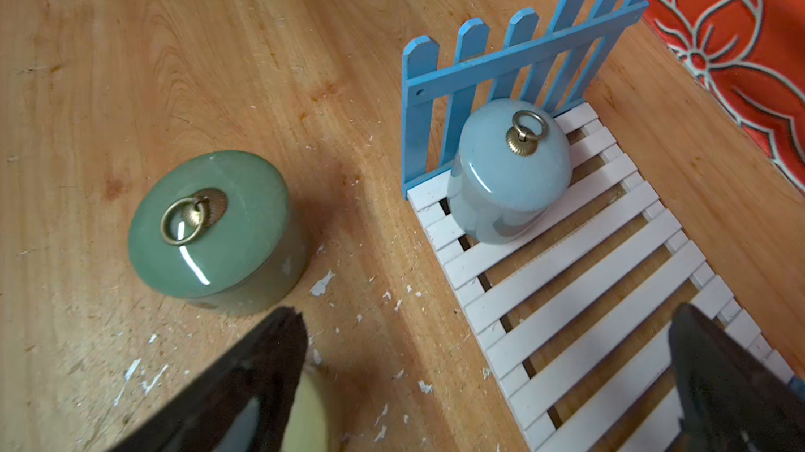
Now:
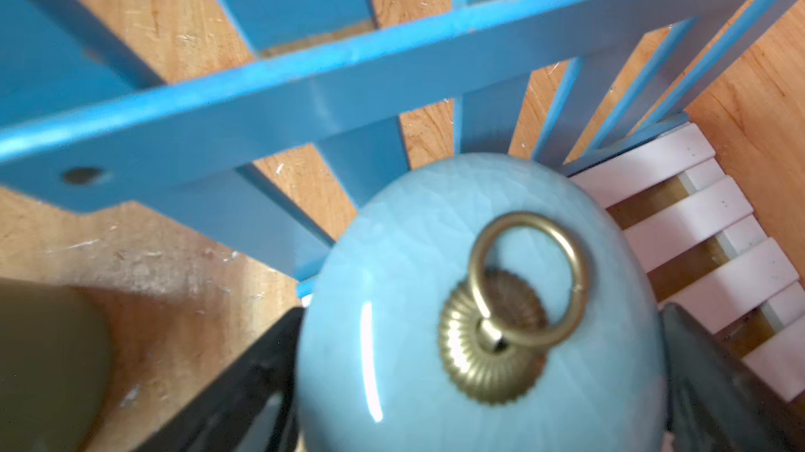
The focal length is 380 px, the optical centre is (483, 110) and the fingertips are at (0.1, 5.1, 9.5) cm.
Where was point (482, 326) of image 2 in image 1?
[519, 134]
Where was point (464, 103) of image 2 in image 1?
[497, 81]
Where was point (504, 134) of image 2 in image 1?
[506, 96]
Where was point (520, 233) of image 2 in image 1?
[524, 116]
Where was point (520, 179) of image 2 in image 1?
[521, 104]
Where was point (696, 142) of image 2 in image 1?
[589, 111]
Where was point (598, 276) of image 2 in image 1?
[549, 128]
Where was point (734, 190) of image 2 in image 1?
[607, 133]
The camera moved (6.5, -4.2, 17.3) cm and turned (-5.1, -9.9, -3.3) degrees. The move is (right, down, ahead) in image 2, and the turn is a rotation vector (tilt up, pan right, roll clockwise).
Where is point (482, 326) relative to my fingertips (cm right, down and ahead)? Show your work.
In image 1: (519, 134)
Lens distortion: small
Corrected for the turn = (519, 134) rotated by (5.1, 9.9, 3.3) degrees = (586, 104)
Disparity in y = 104 - 326 = -222 px
Pixels from centre = 104 - 110 = -6 px
Depth = (focal length × move down - pixels from centre × move ahead) / disparity = (380 × (-4.2) - (-6) × 17.3) / (-222) = (-1596 - (-103.8)) / (-222) = -1492.2 / (-222) = 6.7 cm
Right of the camera ≈ 0.0 cm
Down from the camera ≈ 3.6 cm
Offset = (right, down, depth) - fingertips = (0.0, 3.6, 6.7) - (0.1, 5.1, 9.5) = (-0.1, -1.5, -2.8) cm
Would the fingertips close on that exact spot? no
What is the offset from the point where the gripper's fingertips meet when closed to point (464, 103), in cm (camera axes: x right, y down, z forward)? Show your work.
In image 1: (497, 81)
Lens distortion: small
Corrected for the turn = (497, 81) rotated by (5.1, 9.9, 3.3) degrees = (567, 48)
Disparity in x = 567 - 464 = 103 px
Pixels from centre = 567 - 483 = 84 px
Depth = (focal length × move right - pixels from centre × move ahead) / disparity = (380 × 6.5 - 84 × 17.3) / 103 = (2470 - 1453.2) / 103 = 1016.8 / 103 = 9.9 cm
Right of the camera = (x - centre x) × depth / focal length = (464 - 483) × 9.9 / 380 = -0.5 cm
Down from the camera = (y - centre y) × depth / focal length = (103 - 110) × 9.9 / 380 = -0.2 cm
Offset = (right, down, depth) - fingertips = (-0.5, -0.2, 9.9) - (0.1, 5.1, 9.5) = (-0.6, -5.3, 0.4) cm
Would the fingertips close on that exact spot? no
